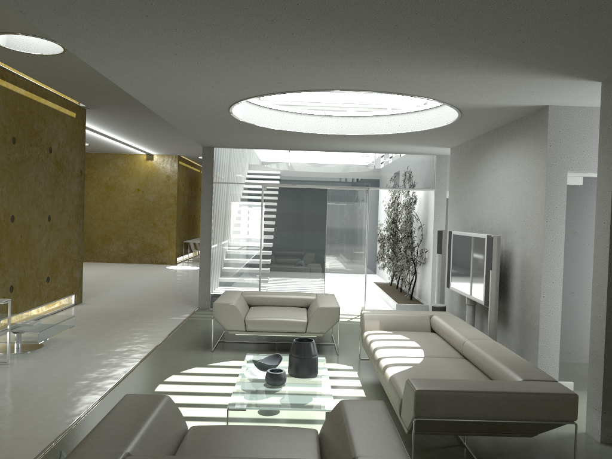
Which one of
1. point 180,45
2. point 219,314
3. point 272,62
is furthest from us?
point 219,314

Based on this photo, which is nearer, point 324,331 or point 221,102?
point 221,102

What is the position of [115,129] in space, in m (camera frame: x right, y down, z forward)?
(-4.01, -2.11, 11.16)

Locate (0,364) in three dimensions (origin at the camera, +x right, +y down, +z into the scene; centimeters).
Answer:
(-310, 137, 538)

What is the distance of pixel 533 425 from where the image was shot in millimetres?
3299

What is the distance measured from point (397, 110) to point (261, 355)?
137 inches

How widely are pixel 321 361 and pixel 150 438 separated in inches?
110

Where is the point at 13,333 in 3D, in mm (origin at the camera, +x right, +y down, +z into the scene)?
(-3306, 1172, 5990)

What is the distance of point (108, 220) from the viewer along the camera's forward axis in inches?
626

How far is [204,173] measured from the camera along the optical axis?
881cm

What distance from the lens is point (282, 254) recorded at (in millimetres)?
8826

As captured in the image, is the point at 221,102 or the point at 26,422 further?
the point at 221,102

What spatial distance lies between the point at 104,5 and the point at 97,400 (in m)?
3.18

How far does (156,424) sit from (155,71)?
8.82ft

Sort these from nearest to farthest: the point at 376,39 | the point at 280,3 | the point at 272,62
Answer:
the point at 280,3 → the point at 376,39 → the point at 272,62

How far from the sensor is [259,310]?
653 centimetres

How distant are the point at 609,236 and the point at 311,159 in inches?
218

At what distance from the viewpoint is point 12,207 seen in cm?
677

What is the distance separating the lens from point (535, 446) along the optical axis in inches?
151

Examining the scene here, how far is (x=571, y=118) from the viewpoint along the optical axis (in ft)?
16.1

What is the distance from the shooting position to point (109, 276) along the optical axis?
41.8 ft

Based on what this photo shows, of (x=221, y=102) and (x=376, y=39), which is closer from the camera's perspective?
(x=376, y=39)

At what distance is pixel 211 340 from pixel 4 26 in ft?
12.5
